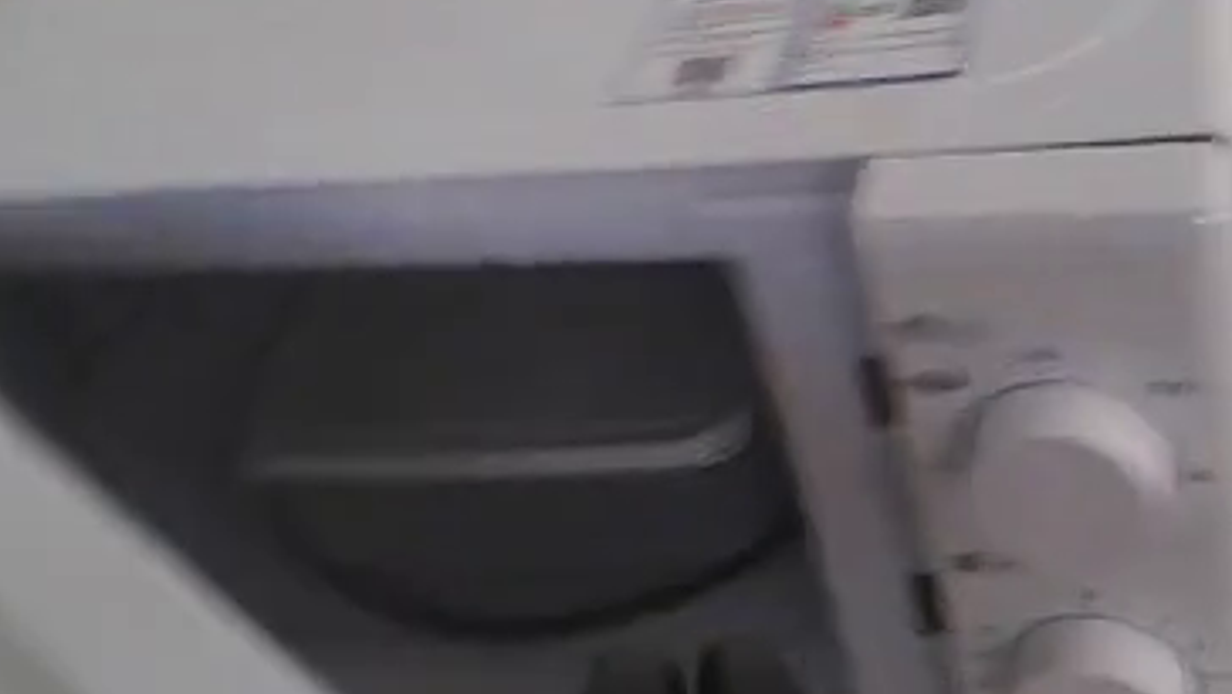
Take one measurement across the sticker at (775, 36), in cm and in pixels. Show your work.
Real size ≈ 8.9 cm
Opposite edges: (640, 49), (970, 19)
Size in pixels = √((970 − 640)² + (49 − 19)²) = 331 px
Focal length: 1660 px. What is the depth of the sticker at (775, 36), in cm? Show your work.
Distance = focal length × real size ÷ size in pixels = 1660 × 8.9 ÷ 331 = 44.6 cm
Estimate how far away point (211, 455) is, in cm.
66.3
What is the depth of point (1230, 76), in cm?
38.3
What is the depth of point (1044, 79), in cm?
39.4
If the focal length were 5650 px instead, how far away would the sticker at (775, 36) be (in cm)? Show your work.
Distance = focal length × real size ÷ size in pixels = 5650 × 8.9 ÷ 331 = 151.9 cm
